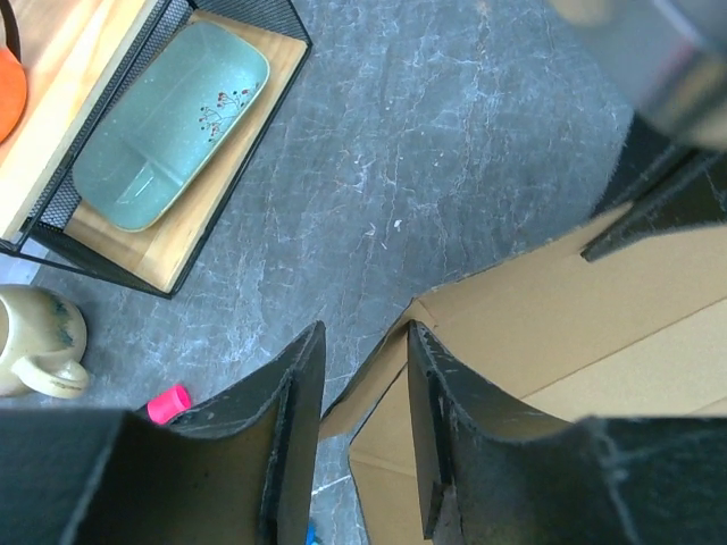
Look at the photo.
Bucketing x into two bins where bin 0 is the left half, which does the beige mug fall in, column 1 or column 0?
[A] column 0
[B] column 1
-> [A]
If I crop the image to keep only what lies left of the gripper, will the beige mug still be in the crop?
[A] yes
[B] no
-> [A]
